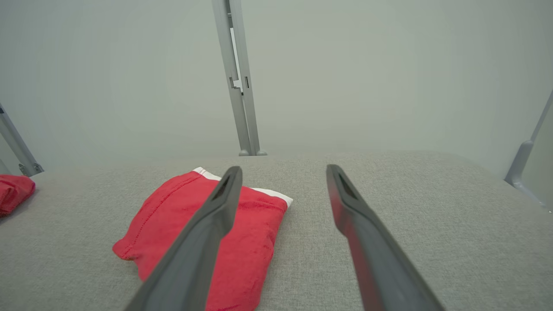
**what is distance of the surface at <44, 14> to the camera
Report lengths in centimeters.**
63.8 cm

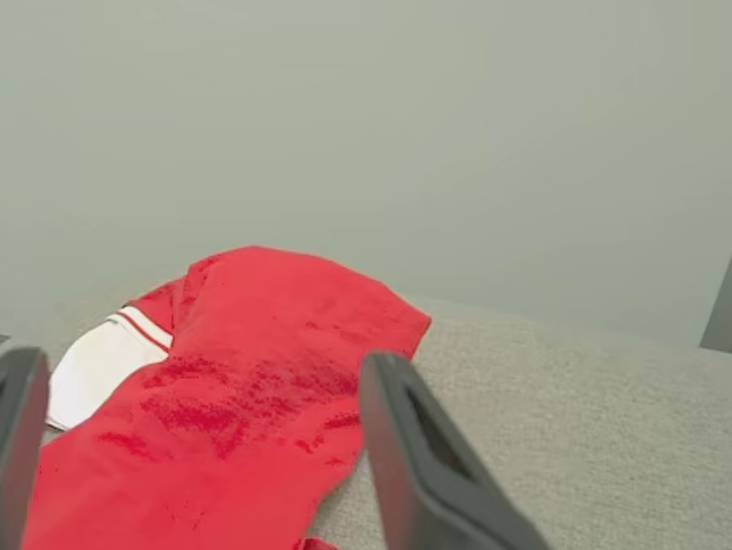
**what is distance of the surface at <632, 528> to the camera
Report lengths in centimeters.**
34.8 cm

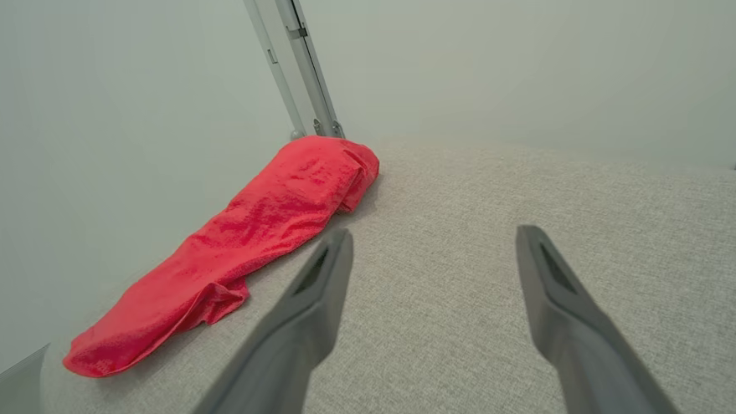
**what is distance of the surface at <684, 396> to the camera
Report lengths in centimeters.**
17.3 cm

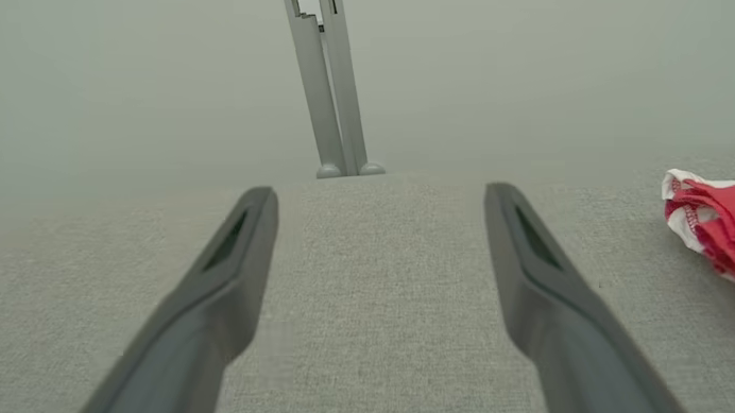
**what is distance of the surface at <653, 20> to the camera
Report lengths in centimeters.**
64.0 cm

